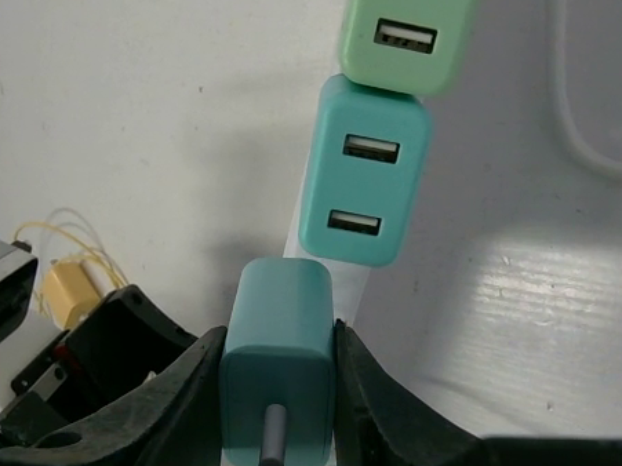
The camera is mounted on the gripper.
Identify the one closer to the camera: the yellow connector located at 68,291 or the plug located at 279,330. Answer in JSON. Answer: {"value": "plug"}
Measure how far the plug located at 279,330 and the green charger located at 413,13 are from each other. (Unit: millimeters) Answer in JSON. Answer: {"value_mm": 73}
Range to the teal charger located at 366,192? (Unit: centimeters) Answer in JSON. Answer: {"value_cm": 13}
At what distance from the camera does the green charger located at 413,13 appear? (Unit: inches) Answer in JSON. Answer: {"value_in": 4}
